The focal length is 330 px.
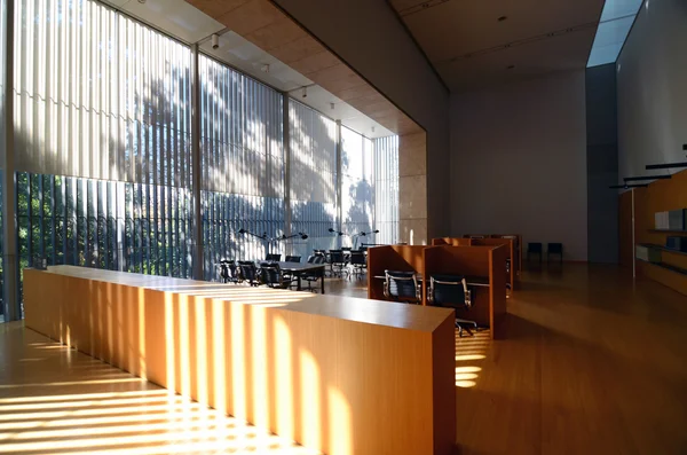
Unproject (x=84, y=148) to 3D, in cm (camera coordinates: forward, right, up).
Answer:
(571, -455, 139)

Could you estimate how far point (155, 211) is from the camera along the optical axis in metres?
6.84

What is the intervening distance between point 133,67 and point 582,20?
10536 millimetres

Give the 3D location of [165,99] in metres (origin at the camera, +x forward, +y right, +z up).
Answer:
(7.04, -3.85, 2.77)

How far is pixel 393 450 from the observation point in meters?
1.67

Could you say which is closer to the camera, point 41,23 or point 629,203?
point 41,23

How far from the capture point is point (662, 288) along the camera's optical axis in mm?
6746

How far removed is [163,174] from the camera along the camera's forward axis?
273 inches

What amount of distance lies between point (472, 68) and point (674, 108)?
18.9ft

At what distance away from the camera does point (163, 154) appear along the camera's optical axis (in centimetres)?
694

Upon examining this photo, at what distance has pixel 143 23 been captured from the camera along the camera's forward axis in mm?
6676

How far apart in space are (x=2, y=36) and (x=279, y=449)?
687cm

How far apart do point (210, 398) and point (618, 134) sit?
1385 centimetres

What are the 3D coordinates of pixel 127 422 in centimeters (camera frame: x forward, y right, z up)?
(230, -152, -137)

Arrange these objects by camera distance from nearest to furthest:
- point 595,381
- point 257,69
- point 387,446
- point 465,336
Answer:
point 387,446, point 595,381, point 465,336, point 257,69

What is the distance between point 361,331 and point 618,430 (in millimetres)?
1887

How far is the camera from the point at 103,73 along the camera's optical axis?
6.06 m

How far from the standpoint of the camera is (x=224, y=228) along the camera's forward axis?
8344 mm

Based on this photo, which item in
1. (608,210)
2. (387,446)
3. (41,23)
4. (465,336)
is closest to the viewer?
(387,446)

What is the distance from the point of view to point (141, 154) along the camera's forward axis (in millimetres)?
6562

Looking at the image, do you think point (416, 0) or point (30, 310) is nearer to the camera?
point (30, 310)

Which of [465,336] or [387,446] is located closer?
[387,446]

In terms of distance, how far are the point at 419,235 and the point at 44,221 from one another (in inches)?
323
